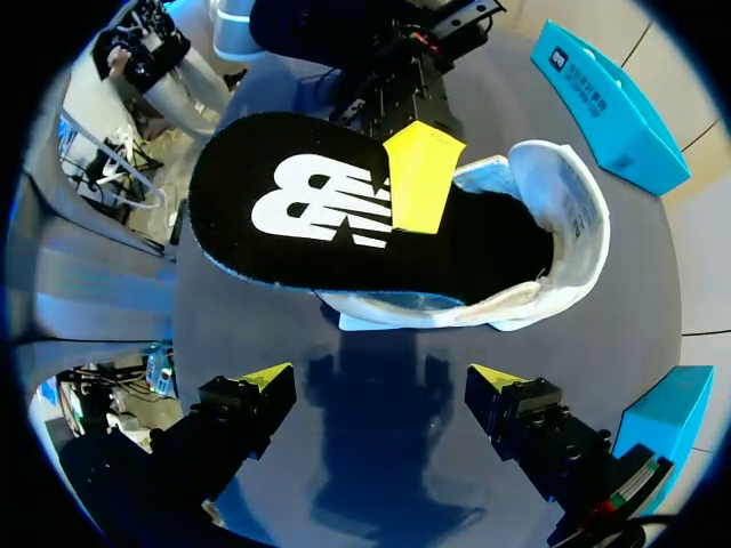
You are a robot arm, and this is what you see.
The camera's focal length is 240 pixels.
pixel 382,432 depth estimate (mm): 199
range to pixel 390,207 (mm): 80
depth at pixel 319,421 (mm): 201
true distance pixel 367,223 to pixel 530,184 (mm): 100
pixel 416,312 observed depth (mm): 127
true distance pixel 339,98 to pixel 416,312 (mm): 139
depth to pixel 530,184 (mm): 107
